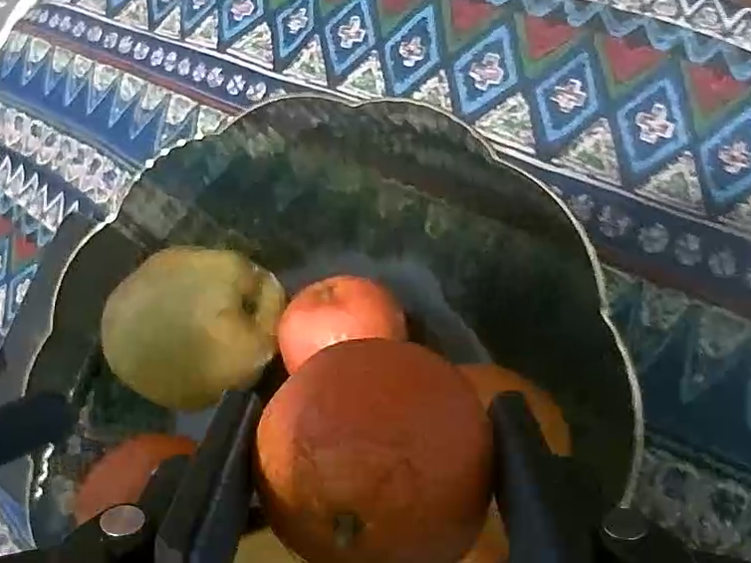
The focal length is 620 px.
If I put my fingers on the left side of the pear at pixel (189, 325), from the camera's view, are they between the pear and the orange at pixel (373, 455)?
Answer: No.
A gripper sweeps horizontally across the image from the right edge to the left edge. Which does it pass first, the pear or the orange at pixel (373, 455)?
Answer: The orange.
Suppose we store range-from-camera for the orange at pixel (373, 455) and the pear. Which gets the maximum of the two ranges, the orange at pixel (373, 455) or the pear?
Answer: The pear.
